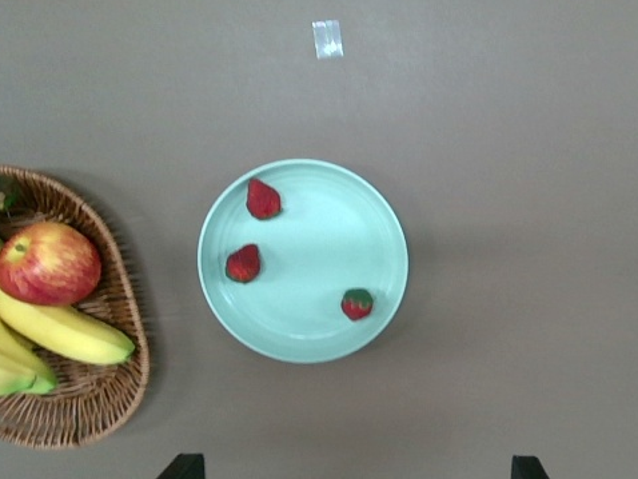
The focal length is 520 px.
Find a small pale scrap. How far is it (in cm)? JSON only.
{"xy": [327, 39], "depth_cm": 46.5}
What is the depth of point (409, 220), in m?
0.510
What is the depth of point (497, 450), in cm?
57.7
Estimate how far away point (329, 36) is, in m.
0.465
